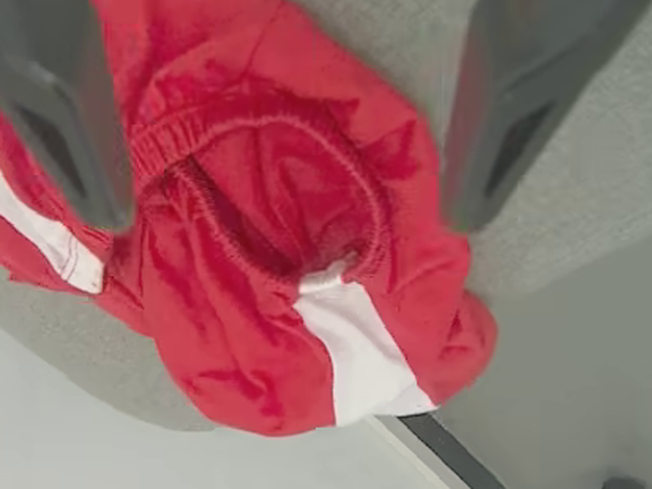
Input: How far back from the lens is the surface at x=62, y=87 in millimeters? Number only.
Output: 78
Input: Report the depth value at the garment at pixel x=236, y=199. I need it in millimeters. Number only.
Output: 280
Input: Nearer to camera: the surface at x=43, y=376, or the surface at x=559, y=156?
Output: surface at x=559, y=156
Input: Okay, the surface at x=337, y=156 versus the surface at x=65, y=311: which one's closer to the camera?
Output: surface at x=337, y=156
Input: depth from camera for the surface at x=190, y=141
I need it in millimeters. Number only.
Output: 257
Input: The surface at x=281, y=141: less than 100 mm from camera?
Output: no
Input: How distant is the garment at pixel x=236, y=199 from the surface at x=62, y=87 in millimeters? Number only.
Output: 202
